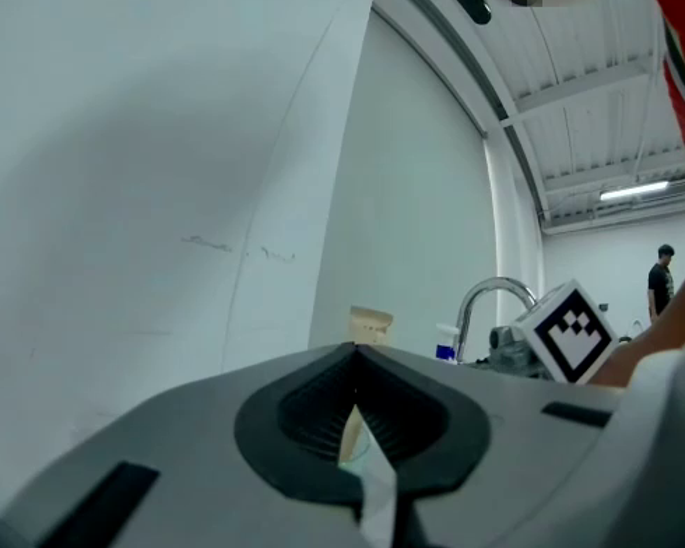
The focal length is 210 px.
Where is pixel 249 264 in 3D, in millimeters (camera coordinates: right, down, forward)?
(-102, -8, 223)

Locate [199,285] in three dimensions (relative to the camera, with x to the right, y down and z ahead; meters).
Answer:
(-0.144, 0.016, 0.194)

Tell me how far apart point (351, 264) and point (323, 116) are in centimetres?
33.2

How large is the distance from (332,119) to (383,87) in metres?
0.614

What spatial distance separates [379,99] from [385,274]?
63.3cm

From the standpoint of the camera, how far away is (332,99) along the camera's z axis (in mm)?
281

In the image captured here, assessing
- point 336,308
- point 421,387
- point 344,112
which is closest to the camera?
point 421,387

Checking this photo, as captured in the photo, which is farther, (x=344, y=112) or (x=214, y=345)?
(x=344, y=112)

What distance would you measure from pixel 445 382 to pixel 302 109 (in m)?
0.350

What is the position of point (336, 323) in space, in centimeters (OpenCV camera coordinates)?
(-1.5, 11.4, 48.4)

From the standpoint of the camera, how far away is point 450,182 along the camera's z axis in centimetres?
90.9

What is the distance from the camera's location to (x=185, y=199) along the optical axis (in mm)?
181

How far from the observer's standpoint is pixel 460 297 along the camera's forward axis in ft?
3.006

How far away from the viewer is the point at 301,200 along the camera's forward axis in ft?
0.839

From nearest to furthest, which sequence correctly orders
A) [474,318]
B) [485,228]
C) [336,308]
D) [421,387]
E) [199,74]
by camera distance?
[421,387] < [199,74] < [336,308] < [474,318] < [485,228]

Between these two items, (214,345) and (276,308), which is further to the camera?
(276,308)

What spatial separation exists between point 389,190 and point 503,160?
1.632 metres

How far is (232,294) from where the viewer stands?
213 millimetres

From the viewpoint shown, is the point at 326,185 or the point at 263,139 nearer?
the point at 263,139

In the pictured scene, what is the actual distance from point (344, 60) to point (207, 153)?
351 millimetres

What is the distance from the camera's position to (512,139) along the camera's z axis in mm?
1644

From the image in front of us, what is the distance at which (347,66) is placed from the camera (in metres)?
0.301

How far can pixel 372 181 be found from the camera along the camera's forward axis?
566 mm
